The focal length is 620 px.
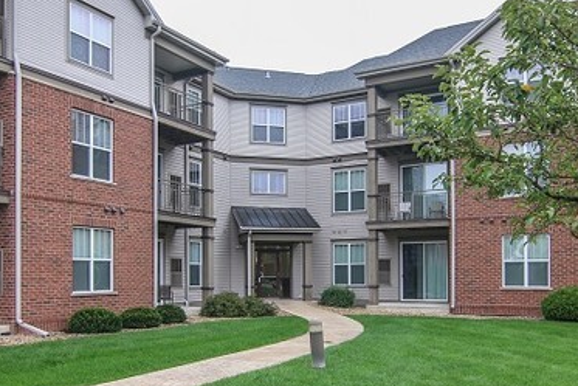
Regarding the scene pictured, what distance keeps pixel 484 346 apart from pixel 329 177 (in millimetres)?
16304

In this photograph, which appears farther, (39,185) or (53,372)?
(39,185)

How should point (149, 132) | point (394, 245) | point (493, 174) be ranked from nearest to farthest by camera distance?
point (493, 174) → point (149, 132) → point (394, 245)

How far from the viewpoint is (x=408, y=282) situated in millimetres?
23854

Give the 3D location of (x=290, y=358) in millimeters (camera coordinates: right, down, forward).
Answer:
(24, 2623, 9682)

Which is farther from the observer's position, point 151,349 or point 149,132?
point 149,132

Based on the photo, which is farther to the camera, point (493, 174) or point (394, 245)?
point (394, 245)

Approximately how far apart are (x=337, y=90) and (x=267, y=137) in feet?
11.8

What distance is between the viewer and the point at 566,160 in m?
3.85

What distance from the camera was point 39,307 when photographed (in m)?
14.4

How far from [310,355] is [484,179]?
640 cm

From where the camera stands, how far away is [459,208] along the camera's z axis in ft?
69.9

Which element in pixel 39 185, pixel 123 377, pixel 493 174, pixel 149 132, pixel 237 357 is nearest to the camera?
pixel 493 174

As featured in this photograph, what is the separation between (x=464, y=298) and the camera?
68.5ft

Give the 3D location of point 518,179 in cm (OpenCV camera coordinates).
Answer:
(134, -8, 370)

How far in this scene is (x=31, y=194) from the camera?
574 inches

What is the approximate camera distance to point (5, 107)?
14.4 meters

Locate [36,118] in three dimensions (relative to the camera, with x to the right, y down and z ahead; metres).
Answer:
(-6.02, -1.76, 14.90)

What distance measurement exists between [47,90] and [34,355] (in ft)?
24.9

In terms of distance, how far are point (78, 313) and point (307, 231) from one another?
12.7m

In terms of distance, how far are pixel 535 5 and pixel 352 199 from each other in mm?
22644

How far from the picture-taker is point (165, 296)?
828 inches

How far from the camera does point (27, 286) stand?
46.5 feet
